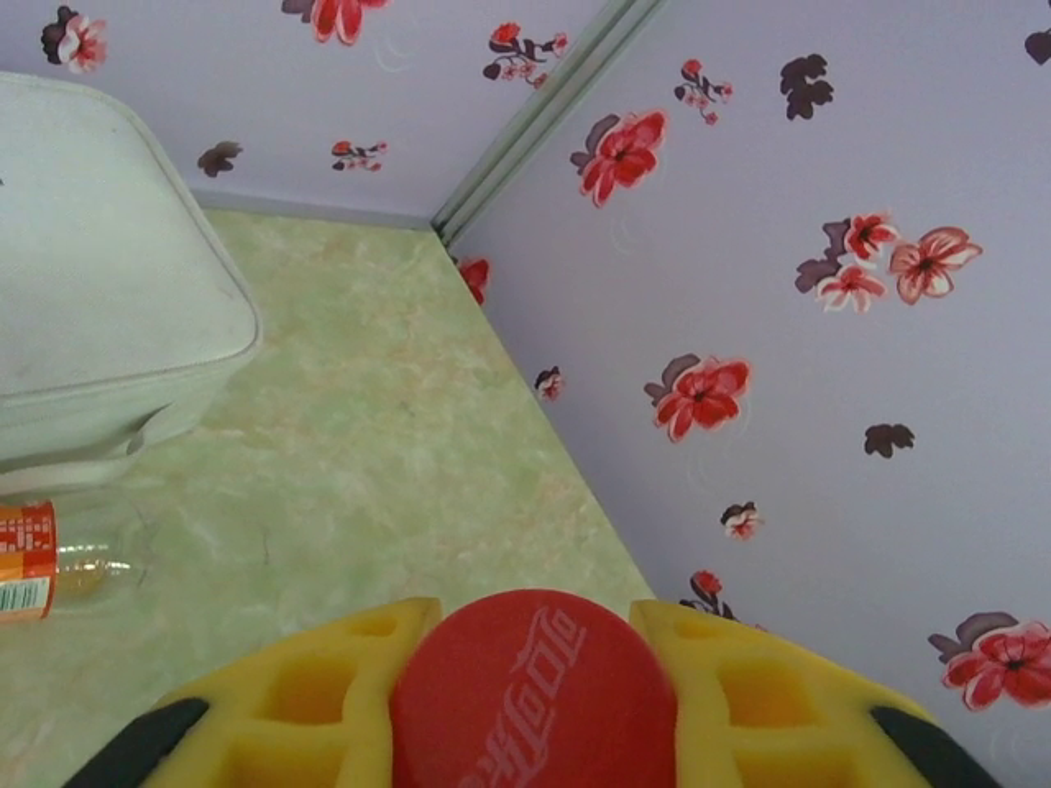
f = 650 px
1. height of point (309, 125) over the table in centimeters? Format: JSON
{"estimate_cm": 7.8}
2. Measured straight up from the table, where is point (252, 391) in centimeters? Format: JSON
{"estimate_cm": 0.0}
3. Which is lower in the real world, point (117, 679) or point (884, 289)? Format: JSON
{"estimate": "point (117, 679)"}
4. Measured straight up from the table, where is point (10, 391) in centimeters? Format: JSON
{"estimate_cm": 9.1}
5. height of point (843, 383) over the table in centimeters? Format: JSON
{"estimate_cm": 25.7}
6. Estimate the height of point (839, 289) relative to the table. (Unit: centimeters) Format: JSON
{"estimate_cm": 30.4}
